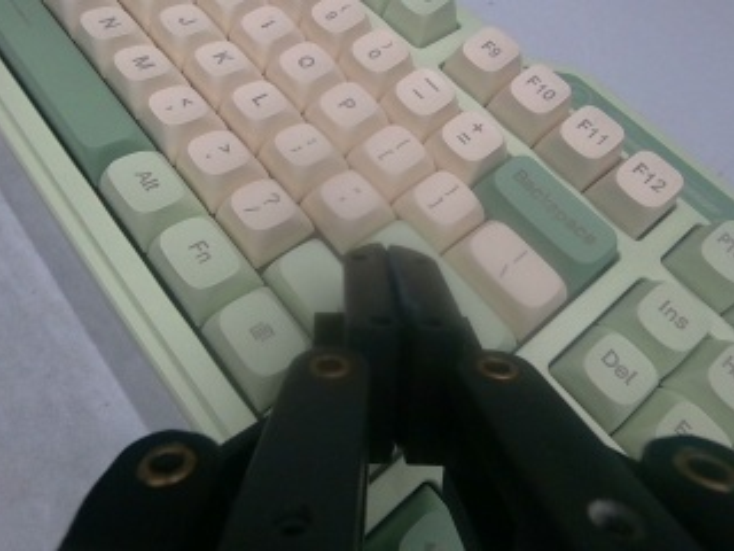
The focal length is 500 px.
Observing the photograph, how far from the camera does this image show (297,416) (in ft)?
0.200

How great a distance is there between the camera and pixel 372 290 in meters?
0.086

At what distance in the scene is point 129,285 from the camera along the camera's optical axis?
110mm

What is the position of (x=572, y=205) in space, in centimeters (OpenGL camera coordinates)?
(5.1, 1.7, -12.7)

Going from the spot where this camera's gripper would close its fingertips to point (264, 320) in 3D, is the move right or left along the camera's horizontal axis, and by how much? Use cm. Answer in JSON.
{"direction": "left", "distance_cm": 2.5}

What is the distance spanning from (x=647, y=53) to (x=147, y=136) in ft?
0.726

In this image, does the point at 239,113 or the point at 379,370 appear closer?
the point at 379,370

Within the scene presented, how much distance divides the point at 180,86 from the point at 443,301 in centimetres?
9.6

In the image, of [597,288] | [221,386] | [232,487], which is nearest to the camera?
[232,487]

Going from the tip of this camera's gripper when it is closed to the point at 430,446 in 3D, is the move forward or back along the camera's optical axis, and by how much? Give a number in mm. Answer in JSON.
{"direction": "back", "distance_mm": 36}

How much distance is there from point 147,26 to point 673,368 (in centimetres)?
16.7

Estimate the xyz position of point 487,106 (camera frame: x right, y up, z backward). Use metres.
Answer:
(0.035, 0.049, -0.148)

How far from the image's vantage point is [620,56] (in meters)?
0.227

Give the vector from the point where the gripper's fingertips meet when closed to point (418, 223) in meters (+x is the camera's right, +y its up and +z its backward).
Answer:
(0.009, 0.019, -0.012)

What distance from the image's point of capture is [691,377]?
11.4 cm

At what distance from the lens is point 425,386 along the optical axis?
0.245 feet

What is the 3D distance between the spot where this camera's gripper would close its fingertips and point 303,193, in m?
0.035

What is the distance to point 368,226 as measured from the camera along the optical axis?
121 mm

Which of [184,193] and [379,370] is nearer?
[379,370]

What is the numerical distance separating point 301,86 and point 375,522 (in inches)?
4.34

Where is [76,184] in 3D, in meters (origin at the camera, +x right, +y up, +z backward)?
(-0.072, 0.023, -0.120)

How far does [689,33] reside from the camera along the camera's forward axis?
24.6 centimetres

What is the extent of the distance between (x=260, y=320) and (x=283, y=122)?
5.7 cm

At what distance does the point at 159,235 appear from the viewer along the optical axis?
0.372ft

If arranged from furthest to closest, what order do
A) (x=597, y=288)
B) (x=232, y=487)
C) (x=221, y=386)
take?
1. (x=597, y=288)
2. (x=221, y=386)
3. (x=232, y=487)

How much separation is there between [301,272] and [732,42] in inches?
10.34
